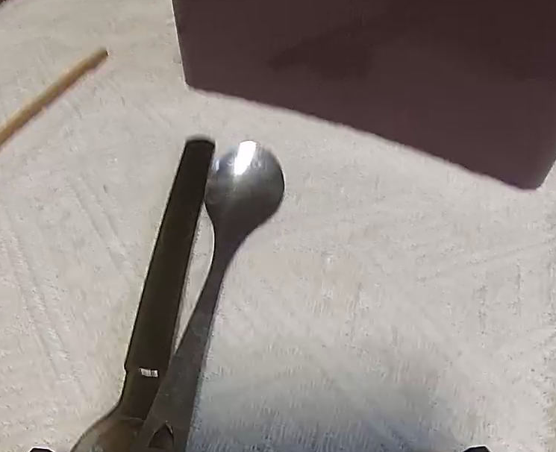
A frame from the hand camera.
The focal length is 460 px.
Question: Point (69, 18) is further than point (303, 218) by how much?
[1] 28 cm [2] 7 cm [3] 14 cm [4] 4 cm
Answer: 3

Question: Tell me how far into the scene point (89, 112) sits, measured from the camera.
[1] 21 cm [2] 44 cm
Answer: 1

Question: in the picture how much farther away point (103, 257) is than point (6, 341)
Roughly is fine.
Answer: 2 cm

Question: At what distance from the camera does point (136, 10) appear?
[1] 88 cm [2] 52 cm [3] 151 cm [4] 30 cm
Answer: 4

